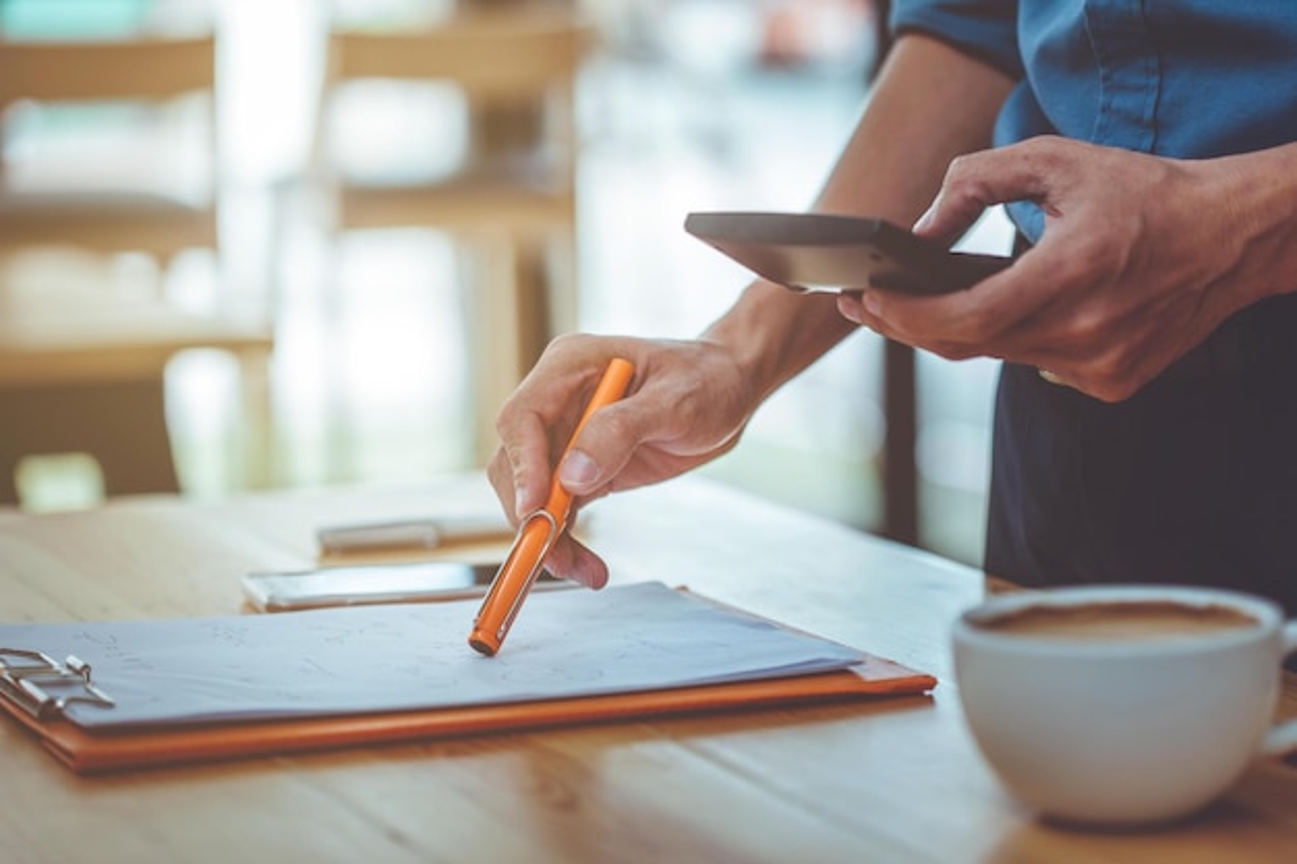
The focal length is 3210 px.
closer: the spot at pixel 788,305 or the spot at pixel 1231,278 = spot at pixel 1231,278
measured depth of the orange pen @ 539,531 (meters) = 1.30
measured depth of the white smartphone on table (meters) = 1.39
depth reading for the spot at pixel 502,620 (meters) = 1.25
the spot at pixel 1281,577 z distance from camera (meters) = 1.42
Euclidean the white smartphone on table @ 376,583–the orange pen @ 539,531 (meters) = 0.12
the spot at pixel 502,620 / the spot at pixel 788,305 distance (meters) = 0.30
